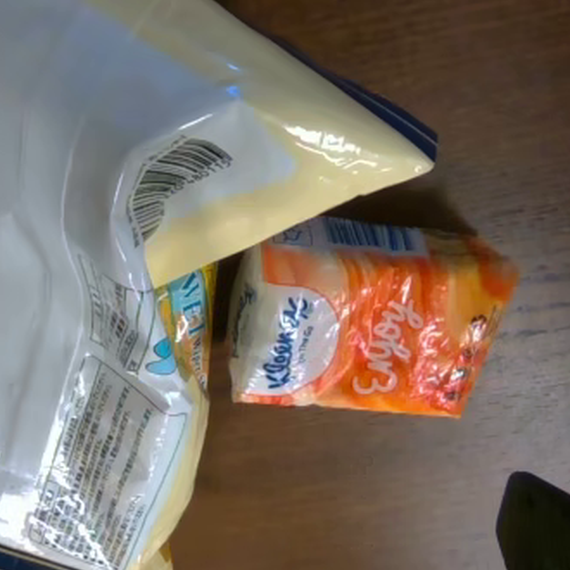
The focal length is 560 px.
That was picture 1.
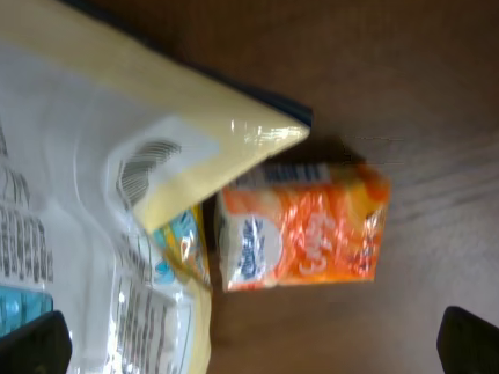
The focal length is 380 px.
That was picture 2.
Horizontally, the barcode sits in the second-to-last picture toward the left.
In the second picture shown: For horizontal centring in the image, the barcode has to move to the right.
